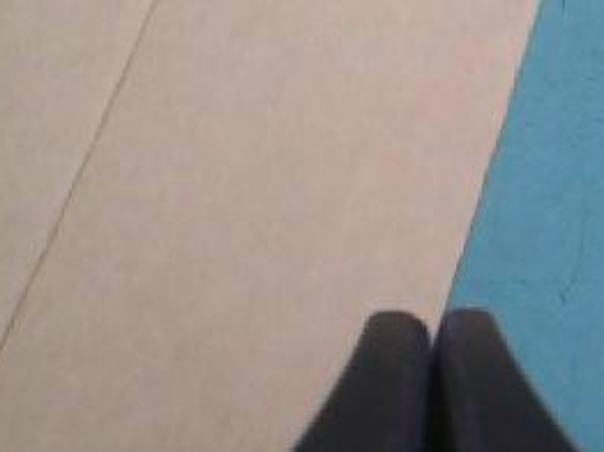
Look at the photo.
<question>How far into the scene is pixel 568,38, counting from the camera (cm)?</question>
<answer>30.8 cm</answer>
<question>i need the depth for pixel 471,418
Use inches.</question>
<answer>3.8 in</answer>
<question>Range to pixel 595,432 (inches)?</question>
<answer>11.3 in</answer>
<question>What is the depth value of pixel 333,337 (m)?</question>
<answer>0.285 m</answer>
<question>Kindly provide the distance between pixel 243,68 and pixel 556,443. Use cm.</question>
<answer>21.6 cm</answer>
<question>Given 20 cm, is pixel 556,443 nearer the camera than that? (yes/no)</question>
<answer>yes</answer>
